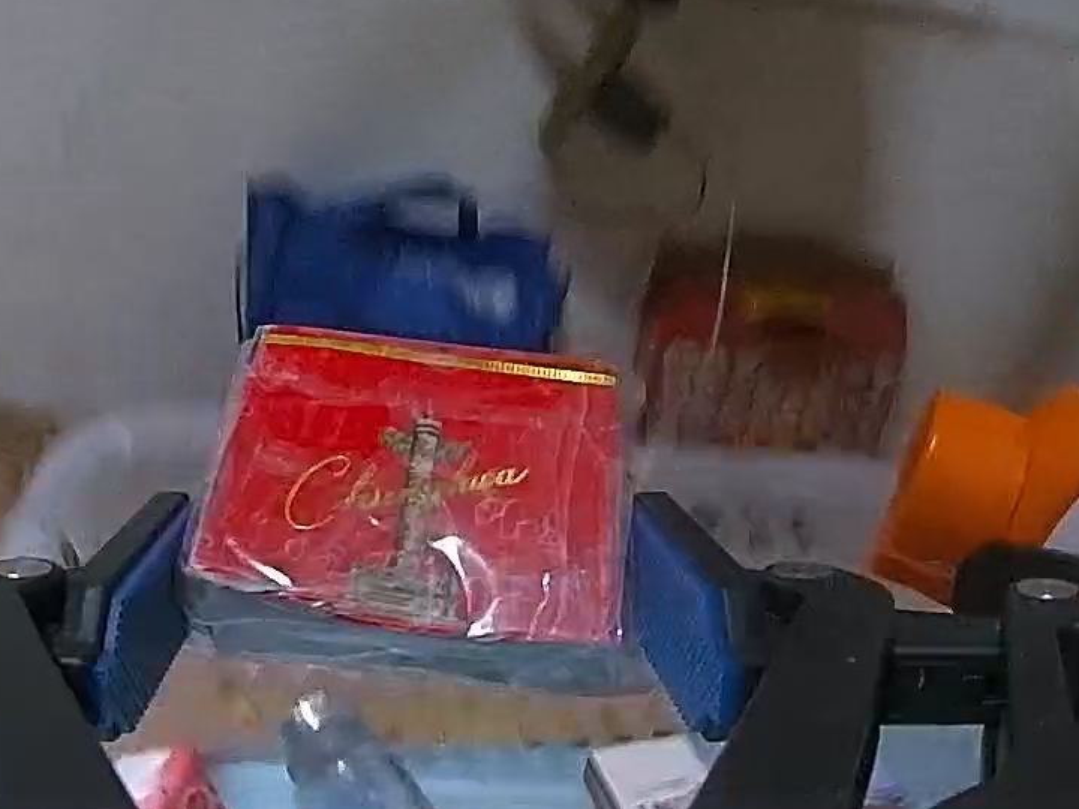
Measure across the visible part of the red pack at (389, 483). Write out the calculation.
True size ≈ 5.1 cm
Edges: (216, 463), (627, 511)
Size in pixels = √((627 − 216)² + (511 − 463)²) = 414 px
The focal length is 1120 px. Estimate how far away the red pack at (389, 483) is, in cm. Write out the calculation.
Distance = focal length × true size ÷ size in pixels = 1120 × 5.1 ÷ 414 = 13.8 cm
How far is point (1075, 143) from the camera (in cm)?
101.5
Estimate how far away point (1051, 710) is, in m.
0.071
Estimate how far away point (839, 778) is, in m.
0.066
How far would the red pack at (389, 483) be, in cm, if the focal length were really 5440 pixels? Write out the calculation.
Distance = focal length × true size ÷ size in pixels = 5440 × 5.1 ÷ 414 = 67.0 cm
